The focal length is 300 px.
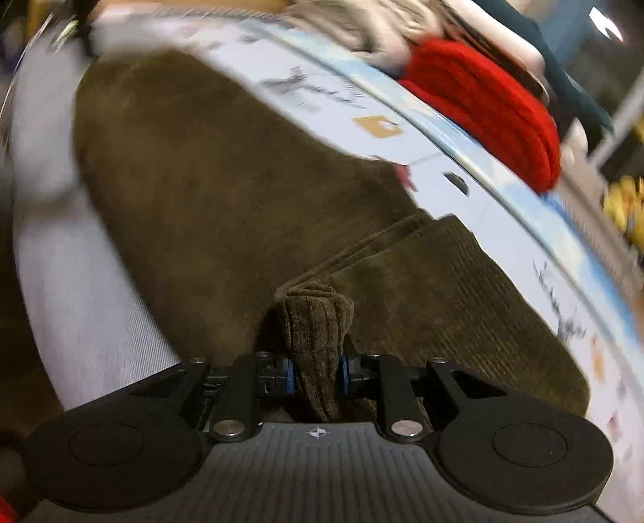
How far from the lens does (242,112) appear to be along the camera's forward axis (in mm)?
287

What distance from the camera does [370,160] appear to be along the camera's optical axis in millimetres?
318

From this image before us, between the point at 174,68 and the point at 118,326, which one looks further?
the point at 174,68

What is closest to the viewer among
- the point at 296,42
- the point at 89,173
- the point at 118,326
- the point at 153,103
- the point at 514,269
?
the point at 118,326

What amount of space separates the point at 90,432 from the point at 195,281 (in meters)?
0.138

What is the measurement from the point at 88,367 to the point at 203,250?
0.352 feet

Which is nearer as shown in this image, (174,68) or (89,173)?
(89,173)

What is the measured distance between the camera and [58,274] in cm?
14.6

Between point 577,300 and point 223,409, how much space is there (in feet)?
2.265

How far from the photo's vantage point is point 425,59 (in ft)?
2.308

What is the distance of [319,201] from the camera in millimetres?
262

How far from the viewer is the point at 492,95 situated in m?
0.635

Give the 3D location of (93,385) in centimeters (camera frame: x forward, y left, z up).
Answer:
(12.5, 12.5, -6.5)

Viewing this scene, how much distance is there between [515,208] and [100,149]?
0.707 metres

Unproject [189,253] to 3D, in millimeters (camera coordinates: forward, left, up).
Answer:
(185, 84, 11)

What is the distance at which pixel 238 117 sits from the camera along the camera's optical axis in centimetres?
28.1

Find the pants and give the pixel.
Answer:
[318,334]

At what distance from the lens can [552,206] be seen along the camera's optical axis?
75.7 cm

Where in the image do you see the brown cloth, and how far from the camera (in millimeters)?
(226, 181), 232 millimeters
